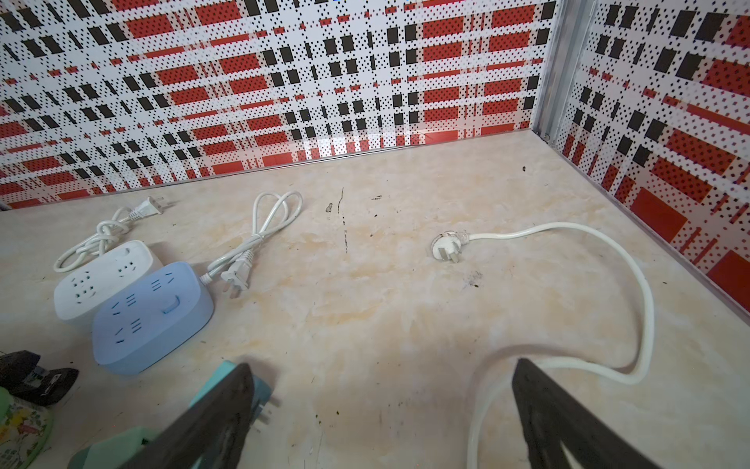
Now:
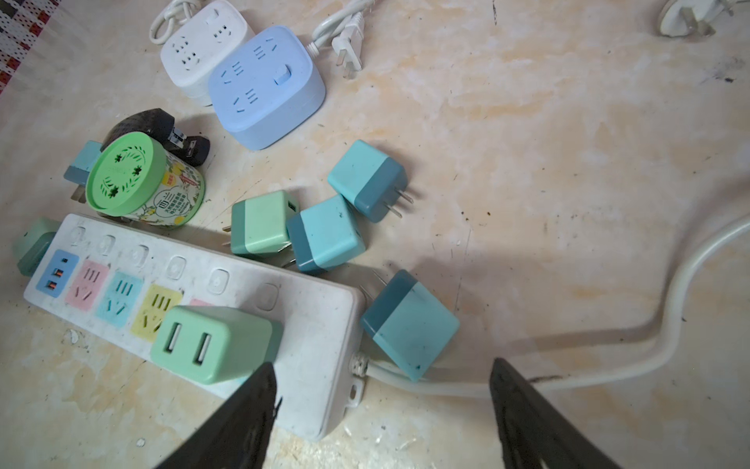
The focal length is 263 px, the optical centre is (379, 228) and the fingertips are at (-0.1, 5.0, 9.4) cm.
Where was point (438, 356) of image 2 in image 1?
out of view
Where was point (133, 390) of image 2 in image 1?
out of view
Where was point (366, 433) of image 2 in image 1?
out of view
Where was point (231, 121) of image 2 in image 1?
[106, 353]
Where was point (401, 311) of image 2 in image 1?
out of view
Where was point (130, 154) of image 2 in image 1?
out of view
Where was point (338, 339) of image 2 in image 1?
out of view
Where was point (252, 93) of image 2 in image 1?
[137, 322]
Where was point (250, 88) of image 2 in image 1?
[137, 318]
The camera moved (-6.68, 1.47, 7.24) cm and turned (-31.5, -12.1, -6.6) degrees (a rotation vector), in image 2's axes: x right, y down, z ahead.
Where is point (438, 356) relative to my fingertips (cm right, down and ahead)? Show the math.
Match in image 1: out of view, so can't triangulate
Depth ≈ 16.2 cm
Right of the camera ≈ 3.6 cm
Down from the camera ≈ 7.4 cm
From the fingertips = (right, down, depth) - fingertips = (3.6, 7.4, 16.2) - (-0.1, 5.0, 9.4) = (3.7, 2.4, 6.8) cm
Between the fingers? no
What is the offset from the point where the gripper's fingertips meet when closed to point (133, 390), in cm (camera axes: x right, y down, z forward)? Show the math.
Match in image 1: out of view, so can't triangulate
Depth ≈ 20.7 cm
Right of the camera ≈ -19.5 cm
Down from the camera ≈ 11.9 cm
From the fingertips = (right, down, depth) - fingertips = (-19.5, 11.9, 20.7) - (-0.1, 5.0, 9.4) = (-19.4, 6.9, 11.3) cm
Between the fingers? no
